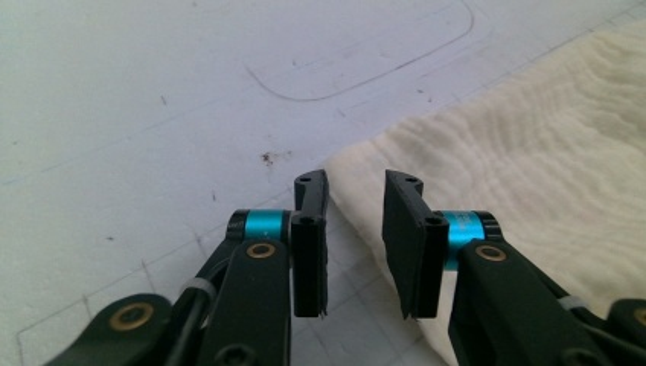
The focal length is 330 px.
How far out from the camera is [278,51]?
6.83 inches

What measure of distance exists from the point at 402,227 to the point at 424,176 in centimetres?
5.5

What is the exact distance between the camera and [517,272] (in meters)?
0.062

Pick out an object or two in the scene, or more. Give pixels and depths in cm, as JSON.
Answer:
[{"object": "cream cloth", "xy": [534, 176], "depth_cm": 14.9}]

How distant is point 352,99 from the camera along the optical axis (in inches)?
6.36

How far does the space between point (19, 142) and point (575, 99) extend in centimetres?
26.4

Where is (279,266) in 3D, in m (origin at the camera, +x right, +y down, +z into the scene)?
(-0.009, 0.017, 0.066)

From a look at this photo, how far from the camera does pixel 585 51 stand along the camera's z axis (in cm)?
19.2

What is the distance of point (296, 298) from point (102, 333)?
40 mm

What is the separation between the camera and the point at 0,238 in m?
0.117

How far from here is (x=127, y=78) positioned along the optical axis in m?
0.156

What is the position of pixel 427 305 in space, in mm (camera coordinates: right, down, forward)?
(23, 27, 72)

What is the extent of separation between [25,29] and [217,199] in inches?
5.54

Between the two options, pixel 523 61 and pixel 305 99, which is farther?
pixel 523 61

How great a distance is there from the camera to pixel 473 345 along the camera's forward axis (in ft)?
0.212

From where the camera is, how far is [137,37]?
170 mm

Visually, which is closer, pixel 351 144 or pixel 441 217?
pixel 441 217
